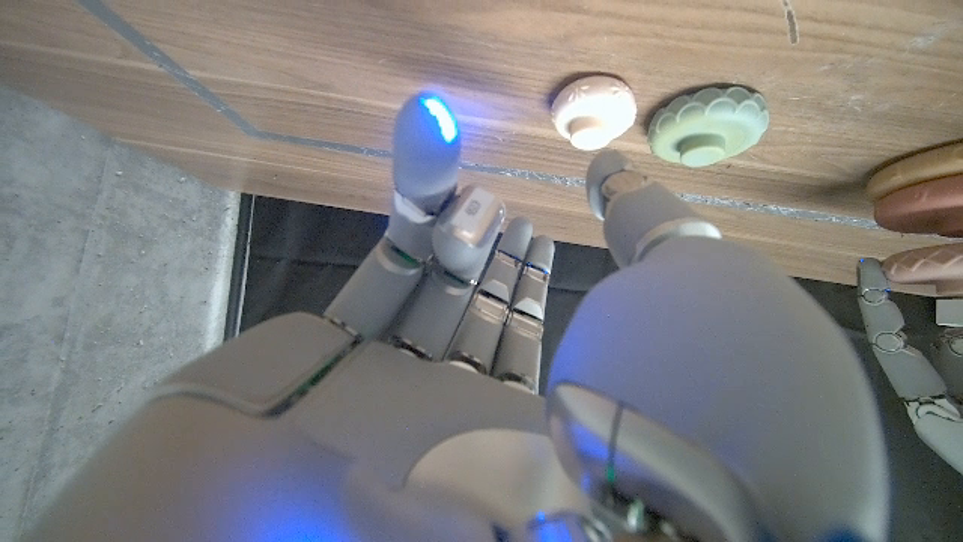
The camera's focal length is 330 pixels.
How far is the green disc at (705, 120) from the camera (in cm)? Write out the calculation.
True span ≈ 4.5 cm
Edges: (697, 92), (718, 161)
Span in pixels = √((718 − 697)² + (161 − 92)²) = 72 px
Depth = focal length × true span / span in pixels = 330 × 4.5 / 72 = 20.6 cm
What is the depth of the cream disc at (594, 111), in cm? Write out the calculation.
True span ≈ 4.2 cm
Edges: (572, 82), (616, 138)
Span in pixels = √((616 − 572)² + (138 − 82)²) = 71 px
Depth = focal length × true span / span in pixels = 330 × 4.2 / 71 = 19.5 cm
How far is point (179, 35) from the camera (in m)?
0.21
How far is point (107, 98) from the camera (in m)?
0.30
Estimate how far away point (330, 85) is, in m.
0.23
